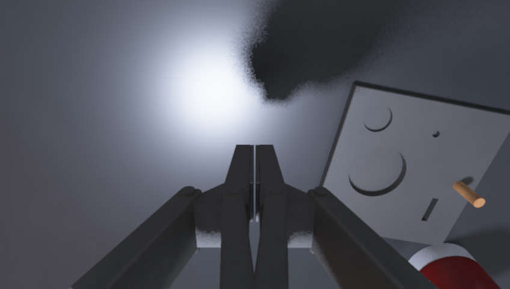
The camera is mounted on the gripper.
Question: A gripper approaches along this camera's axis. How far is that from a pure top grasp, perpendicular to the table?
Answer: Around 24 deg.

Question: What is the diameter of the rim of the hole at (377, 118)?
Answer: Around 2 centimetres.

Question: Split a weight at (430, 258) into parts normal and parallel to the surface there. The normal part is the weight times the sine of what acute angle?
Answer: Around 1 deg.

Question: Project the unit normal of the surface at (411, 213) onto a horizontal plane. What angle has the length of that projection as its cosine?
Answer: Around 90 deg.

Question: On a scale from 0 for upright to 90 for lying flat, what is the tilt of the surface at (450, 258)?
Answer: Around 1 deg.

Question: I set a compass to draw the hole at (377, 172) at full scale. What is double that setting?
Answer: Around 4 centimetres.

